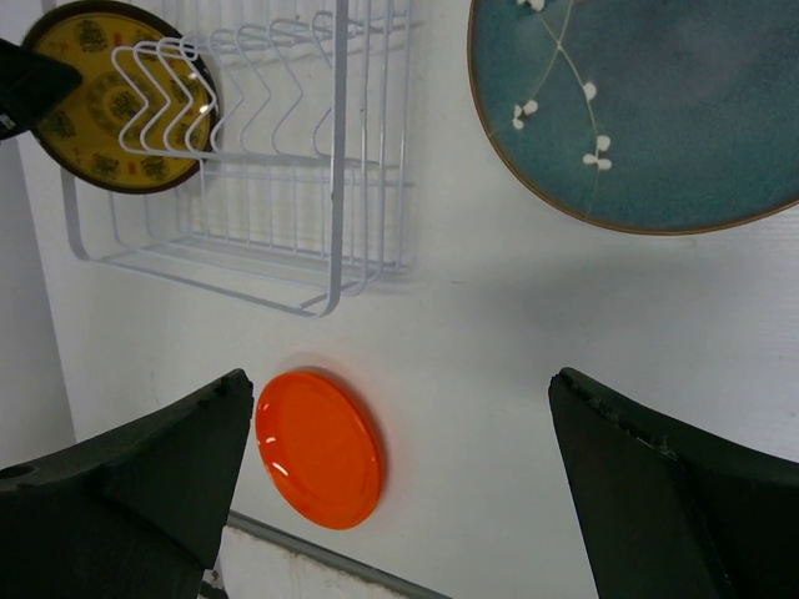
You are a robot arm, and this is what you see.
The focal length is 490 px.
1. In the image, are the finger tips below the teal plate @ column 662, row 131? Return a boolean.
True
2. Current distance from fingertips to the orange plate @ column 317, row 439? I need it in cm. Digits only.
33
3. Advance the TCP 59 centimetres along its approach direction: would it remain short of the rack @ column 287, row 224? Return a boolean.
False
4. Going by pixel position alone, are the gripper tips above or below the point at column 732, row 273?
Below
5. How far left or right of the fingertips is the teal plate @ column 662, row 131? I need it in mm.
right 135
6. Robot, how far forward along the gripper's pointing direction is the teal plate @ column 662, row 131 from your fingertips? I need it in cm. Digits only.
15
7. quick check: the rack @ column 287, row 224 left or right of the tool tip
left
